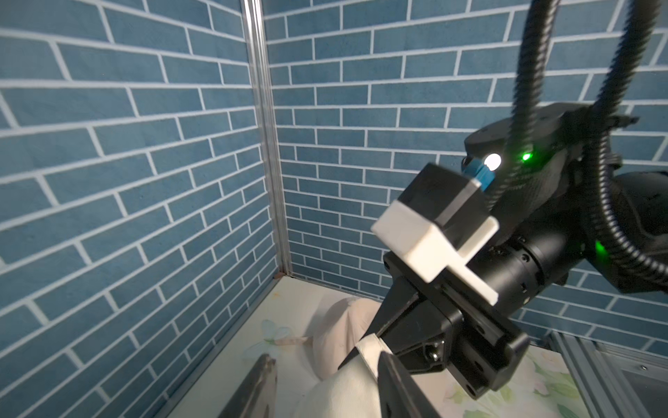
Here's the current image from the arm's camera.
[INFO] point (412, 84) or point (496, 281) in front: Point (496, 281)
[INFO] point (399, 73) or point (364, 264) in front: Point (399, 73)
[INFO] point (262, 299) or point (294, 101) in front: Point (294, 101)
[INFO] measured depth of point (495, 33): 386 mm
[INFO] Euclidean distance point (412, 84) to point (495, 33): 138 mm
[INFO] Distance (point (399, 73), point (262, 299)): 609 mm
